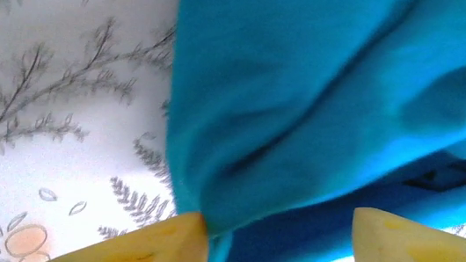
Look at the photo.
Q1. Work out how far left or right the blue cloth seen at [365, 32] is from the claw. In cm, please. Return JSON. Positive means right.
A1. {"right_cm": 3.5}

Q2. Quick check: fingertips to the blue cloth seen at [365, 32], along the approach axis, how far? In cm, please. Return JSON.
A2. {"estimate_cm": 6.9}

